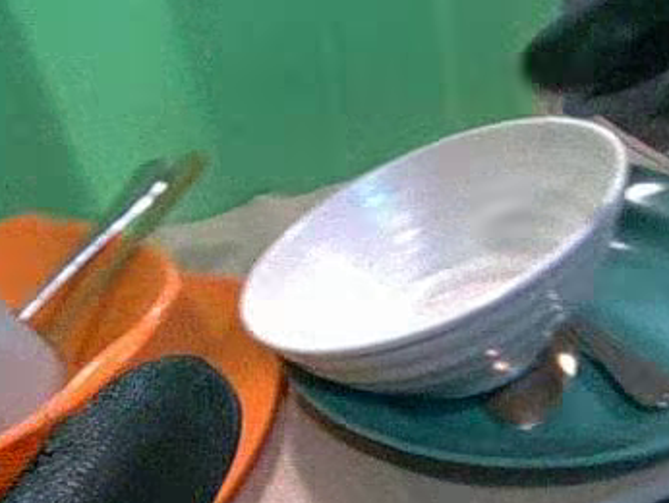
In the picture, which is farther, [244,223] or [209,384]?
[244,223]

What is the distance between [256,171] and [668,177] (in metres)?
0.252

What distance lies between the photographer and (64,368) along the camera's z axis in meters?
0.324

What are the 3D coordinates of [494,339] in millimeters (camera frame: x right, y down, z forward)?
(56, 31, 269)

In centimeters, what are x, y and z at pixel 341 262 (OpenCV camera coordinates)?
(0.4, 0.5, 35.8)

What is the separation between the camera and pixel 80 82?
47.3cm

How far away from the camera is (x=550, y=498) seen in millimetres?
270

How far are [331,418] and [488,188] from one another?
0.127 m

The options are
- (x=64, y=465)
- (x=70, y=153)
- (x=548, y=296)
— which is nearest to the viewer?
(x=64, y=465)

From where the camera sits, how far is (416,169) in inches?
14.65

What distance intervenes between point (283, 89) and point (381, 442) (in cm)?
27.2

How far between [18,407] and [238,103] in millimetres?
254

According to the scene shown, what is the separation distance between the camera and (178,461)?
0.265 ft

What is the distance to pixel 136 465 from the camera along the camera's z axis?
0.238 feet

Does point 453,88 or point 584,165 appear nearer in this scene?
point 584,165

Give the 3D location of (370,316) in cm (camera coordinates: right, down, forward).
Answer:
(1.6, 2.9, 34.3)

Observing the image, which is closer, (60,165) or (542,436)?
(542,436)

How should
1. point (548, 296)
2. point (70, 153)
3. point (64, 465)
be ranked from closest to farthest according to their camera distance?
point (64, 465)
point (548, 296)
point (70, 153)

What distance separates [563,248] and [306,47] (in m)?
0.280

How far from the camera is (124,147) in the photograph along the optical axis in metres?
0.493

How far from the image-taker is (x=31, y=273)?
1.267ft

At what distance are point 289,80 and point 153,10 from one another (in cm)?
8.4

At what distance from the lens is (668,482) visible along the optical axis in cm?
26.3
